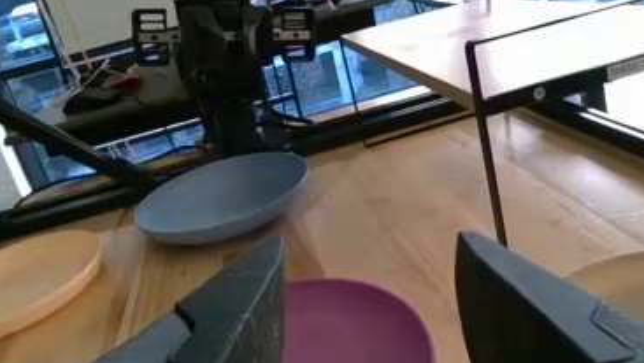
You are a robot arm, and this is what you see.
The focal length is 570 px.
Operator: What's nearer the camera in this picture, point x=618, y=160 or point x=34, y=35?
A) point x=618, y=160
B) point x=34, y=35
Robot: A
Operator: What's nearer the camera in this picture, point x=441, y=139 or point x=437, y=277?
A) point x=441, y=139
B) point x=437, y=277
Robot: B
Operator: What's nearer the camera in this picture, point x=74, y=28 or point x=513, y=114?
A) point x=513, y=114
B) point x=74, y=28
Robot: A
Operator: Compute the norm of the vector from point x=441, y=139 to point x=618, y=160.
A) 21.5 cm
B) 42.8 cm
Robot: A
